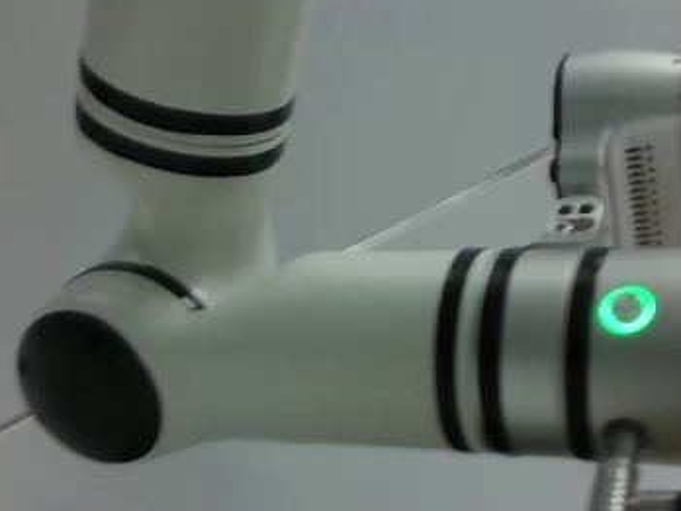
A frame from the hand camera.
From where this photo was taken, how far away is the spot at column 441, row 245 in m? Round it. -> It's roughly 0.62 m from the lens.
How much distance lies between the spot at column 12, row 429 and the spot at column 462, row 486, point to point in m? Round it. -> Roughly 0.24 m.
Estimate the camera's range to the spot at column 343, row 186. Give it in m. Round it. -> I'd estimate 0.60 m.
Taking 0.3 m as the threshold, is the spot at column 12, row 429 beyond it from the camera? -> yes
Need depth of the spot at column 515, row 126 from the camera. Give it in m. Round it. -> Maybe 0.62 m.
